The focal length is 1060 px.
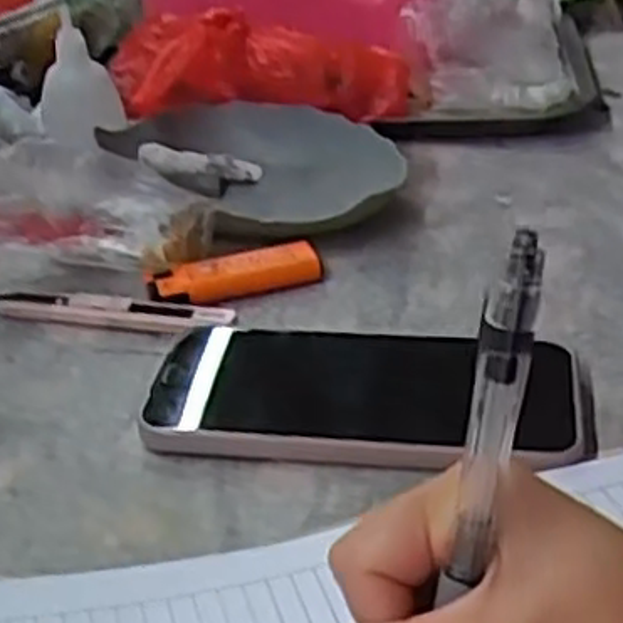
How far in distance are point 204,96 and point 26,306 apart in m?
0.201

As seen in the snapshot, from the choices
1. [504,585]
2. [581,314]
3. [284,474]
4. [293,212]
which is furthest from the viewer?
[293,212]

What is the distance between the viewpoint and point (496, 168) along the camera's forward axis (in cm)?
59.5

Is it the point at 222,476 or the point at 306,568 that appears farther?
the point at 222,476

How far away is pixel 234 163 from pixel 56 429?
0.771ft

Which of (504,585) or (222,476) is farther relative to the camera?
(222,476)

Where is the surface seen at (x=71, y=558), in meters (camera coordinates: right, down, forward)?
(-0.080, 0.082, 0.346)

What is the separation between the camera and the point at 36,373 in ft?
1.458

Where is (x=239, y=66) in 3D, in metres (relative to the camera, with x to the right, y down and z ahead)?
(-0.041, -0.137, 0.611)

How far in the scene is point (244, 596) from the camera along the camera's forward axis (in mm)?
320

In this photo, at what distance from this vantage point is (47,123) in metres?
0.597

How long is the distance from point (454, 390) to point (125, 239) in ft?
0.600

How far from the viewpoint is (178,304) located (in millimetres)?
475

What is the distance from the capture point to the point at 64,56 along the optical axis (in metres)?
0.592

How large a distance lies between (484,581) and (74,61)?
0.440 meters

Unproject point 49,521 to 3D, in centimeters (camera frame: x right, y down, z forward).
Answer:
(-9.1, 7.3, 36.4)

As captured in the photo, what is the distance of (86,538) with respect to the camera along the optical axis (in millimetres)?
356

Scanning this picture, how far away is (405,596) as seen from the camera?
247 millimetres

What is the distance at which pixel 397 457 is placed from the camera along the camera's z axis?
14.73 inches

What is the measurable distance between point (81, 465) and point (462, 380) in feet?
0.483

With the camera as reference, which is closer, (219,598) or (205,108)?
(219,598)

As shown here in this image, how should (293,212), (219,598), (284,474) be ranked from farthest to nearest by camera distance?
(293,212) → (284,474) → (219,598)

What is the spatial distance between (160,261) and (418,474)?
0.585 ft
